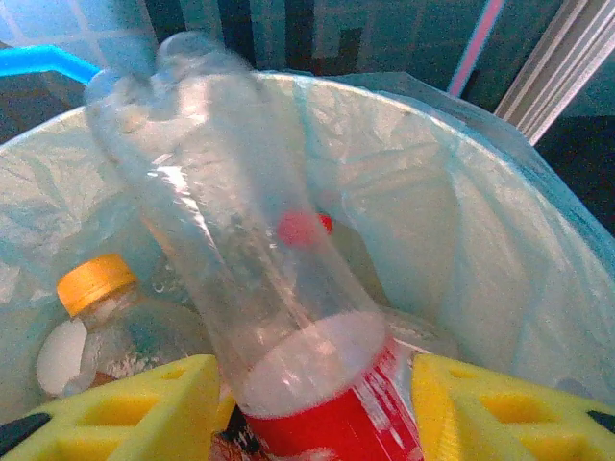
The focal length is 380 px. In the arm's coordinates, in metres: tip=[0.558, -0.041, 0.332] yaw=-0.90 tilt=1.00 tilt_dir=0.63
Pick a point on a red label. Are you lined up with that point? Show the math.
Red label: at (336, 423)
Where the gripper would land if it went straight down: (309, 393)
Gap right in the image ≈ 0.009 m
Gap up in the image ≈ -0.008 m
Image right, in the arm's axes = (cos(yaw), sin(yaw)) = (cos(-0.90), sin(-0.90)) = (0.622, -0.783)
Image up, in the arm's axes = (-sin(yaw), cos(yaw)) = (0.783, 0.622)
Move = gap right × image right + gap up × image up = 0.009 × (0.622, -0.783) + (-0.008) × (0.783, 0.622) = (-0.001, -0.012) m
Goal = tip + move = (0.558, -0.041) + (-0.001, -0.012) = (0.557, -0.053) m
Length of the move = √((-0.001)² + (-0.012)²) = 0.012 m
Lined up (within 0.02 m)? 0.012 < 0.02, so yes
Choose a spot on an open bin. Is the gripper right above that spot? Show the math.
Open bin: at (480, 240)
Where the gripper would land if it went straight down: (309, 393)
Gap right in the image ≈ 0.077 m
Gap up in the image ≈ 0.064 m
Image right, in the arm's axes = (cos(yaw), sin(yaw)) = (cos(-0.90), sin(-0.90)) = (0.622, -0.783)
Image up, in the arm's axes = (-sin(yaw), cos(yaw)) = (0.783, 0.622)
Move = gap right × image right + gap up × image up = 0.077 × (0.622, -0.783) + 0.064 × (0.783, 0.622) = (0.098, -0.020) m
Goal = tip + move = (0.558, -0.041) + (0.098, -0.020) = (0.656, -0.061) m
Length of the move = √(0.098² + (-0.020)²) = 0.100 m
Lined up (within 0.02 m)? 0.100 ≥ 0.02, so no
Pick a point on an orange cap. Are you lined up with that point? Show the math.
Orange cap: at (96, 279)
Where the gripper would land if it went straight down: (309, 393)
Gap right in the image ≈ -0.083 m
Gap up in the image ≈ 0.042 m
Image right, in the arm's axes = (cos(yaw), sin(yaw)) = (cos(-0.90), sin(-0.90)) = (0.622, -0.783)
Image up, in the arm's axes = (-sin(yaw), cos(yaw)) = (0.783, 0.622)
Move = gap right × image right + gap up × image up = -0.083 × (0.622, -0.783) + 0.042 × (0.783, 0.622) = (-0.019, 0.091) m
Goal = tip + move = (0.558, -0.041) + (-0.019, 0.091) = (0.539, 0.050) m
Length of the move = √((-0.019)² + 0.091²) = 0.093 m
Lined up (within 0.02 m)? 0.093 ≥ 0.02, so no
